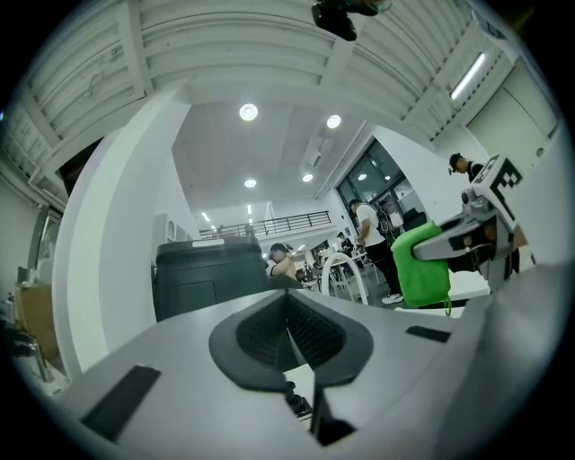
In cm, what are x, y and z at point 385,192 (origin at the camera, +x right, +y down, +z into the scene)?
(379.4, -122.9, 434.3)

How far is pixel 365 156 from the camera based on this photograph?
4.700 m

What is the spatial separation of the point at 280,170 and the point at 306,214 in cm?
258.3

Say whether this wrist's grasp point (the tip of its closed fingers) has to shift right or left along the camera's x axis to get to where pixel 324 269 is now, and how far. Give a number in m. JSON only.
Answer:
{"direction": "right", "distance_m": 0.083}

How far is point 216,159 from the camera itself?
4039mm

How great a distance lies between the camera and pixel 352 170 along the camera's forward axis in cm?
548.0

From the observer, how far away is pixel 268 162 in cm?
481.6

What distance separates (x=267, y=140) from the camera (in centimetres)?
402.5

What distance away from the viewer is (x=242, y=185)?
5.390 meters

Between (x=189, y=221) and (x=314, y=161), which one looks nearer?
(x=189, y=221)

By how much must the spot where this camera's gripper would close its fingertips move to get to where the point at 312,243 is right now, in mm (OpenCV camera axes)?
(1309, 866, 6396)

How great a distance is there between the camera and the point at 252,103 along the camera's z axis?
285.2 centimetres

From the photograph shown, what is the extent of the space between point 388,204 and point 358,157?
221.3 centimetres

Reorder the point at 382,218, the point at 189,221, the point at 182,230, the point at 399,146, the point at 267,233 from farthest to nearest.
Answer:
the point at 267,233 → the point at 399,146 → the point at 189,221 → the point at 182,230 → the point at 382,218

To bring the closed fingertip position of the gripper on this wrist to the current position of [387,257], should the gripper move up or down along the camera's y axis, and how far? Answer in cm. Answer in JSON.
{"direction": "down", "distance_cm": 35.9}

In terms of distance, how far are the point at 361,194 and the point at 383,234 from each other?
4.616 m

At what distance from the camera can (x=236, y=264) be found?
22.62 inches

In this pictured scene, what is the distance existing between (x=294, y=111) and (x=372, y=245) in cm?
413.4

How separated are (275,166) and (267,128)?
1.586 m

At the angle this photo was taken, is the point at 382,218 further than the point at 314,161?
No

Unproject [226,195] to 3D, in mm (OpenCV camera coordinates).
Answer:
(-2544, -1301, 5549)

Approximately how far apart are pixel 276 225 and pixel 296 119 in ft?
14.294

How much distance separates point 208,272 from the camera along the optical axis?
50.4 centimetres

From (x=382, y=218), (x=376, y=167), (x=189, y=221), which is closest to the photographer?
(x=382, y=218)

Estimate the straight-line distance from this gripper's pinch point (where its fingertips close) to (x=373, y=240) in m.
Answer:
1.910

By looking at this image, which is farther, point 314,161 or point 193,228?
point 314,161

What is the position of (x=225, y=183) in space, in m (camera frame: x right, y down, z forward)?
(-2.379, -1.667, 5.045)
